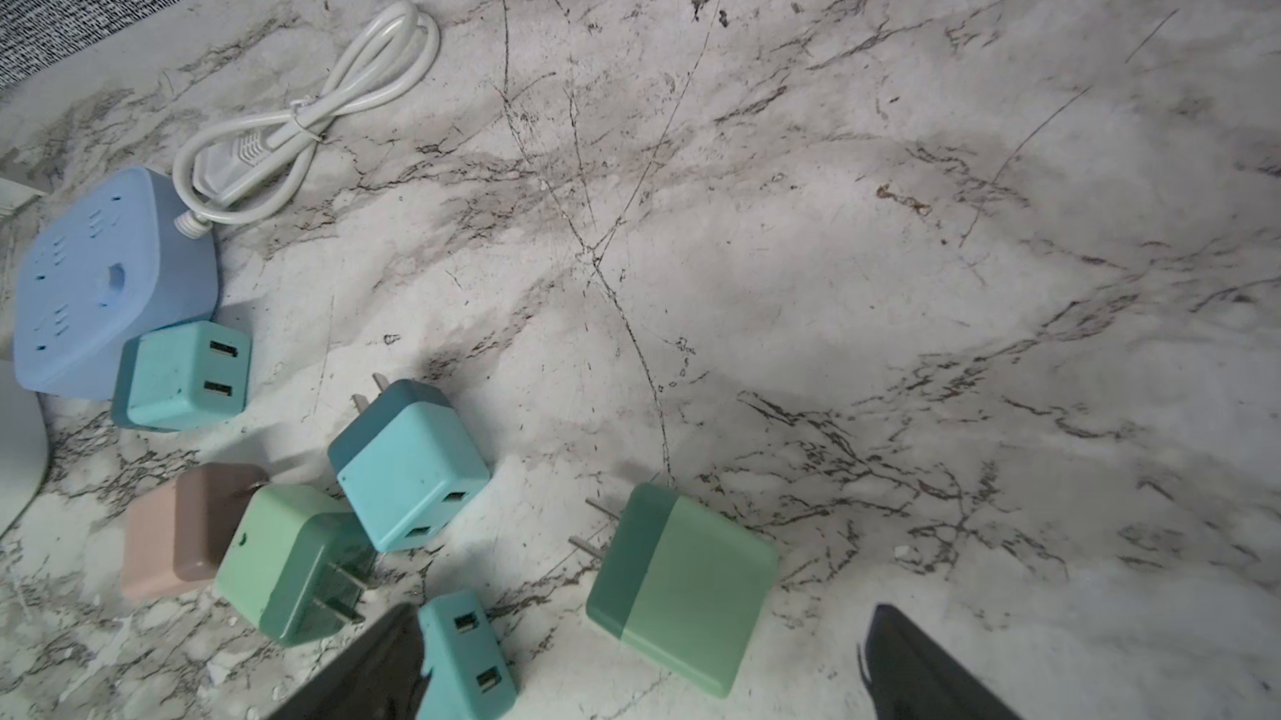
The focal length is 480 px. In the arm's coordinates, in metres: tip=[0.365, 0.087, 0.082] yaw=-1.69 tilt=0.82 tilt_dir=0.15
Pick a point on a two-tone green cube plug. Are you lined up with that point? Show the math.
Two-tone green cube plug: at (683, 591)
Going straight down, the gripper lands at: (684, 603)
Offset right in the picture ~ 0.000 m
Offset up in the picture ~ 0.003 m
Picture right, in the arm's axes = (cos(yaw), sin(yaw)) = (cos(-1.69), sin(-1.69)) = (-0.119, -0.993)
Picture up, in the arm's axes = (-sin(yaw), cos(yaw)) = (0.993, -0.119)
Move = offset right * picture right + offset up * picture up = 0.000 * (-0.119, -0.993) + 0.003 * (0.993, -0.119) = (0.003, 0.000) m
Target = tip + move = (0.365, 0.087) + (0.003, 0.000) = (0.368, 0.087) m
Length of the move = sqrt(0.003**2 + 0.000**2) = 0.003 m
Lined up (within 0.02 m)? 0.003 < 0.02, so yes
